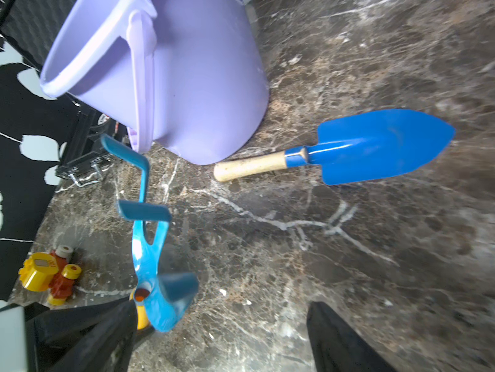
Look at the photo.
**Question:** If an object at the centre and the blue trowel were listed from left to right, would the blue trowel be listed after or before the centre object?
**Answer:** After.

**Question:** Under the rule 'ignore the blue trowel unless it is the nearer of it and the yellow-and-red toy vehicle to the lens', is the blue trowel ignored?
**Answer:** No.

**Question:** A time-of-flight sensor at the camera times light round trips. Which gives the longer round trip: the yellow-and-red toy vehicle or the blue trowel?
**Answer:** The yellow-and-red toy vehicle.

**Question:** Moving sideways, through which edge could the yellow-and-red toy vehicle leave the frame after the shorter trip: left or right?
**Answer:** Left.

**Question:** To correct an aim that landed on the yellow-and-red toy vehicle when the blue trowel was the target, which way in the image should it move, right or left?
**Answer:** Right.

